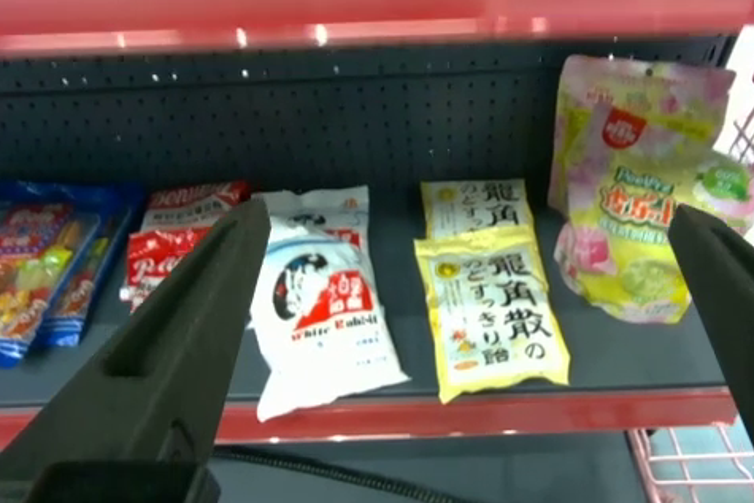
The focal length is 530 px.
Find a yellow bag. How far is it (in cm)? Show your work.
Position in the image: (500, 345)
Endpoints: (430, 322), (548, 302)
Span in the image = sqrt((548 - 430)^2 + (322 - 302)^2) = 120 px
Real span: about 10.5 cm
Depth = focal length * real span / span in the image = 530 * 10.5 / 120 = 46.4 cm
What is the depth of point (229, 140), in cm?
52.3
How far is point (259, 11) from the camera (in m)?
0.17
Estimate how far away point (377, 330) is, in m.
0.43
